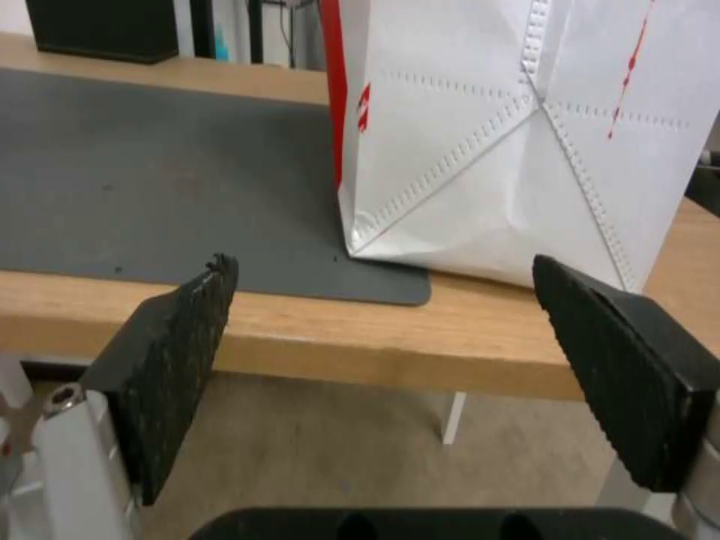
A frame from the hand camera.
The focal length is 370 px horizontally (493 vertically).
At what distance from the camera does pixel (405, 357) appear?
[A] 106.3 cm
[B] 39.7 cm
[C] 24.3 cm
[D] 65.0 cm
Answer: C
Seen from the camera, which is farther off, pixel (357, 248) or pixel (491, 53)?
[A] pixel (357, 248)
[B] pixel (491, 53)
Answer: A
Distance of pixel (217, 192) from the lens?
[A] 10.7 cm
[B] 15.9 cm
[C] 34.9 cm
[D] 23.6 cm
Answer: C
